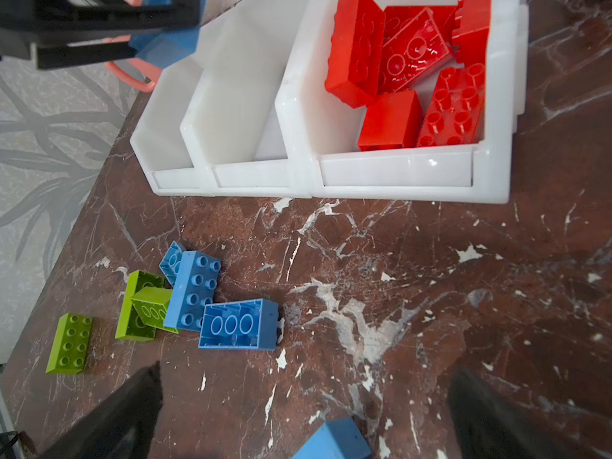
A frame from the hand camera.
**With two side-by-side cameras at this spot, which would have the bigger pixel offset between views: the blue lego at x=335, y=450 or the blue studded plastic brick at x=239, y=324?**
the blue lego

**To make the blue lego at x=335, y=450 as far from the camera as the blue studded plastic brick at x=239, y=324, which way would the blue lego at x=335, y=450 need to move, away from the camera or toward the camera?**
away from the camera

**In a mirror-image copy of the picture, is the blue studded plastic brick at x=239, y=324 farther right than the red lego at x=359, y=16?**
yes

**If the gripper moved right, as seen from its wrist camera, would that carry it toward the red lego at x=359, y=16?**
yes

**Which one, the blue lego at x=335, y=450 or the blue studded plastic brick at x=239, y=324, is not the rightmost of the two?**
the blue studded plastic brick

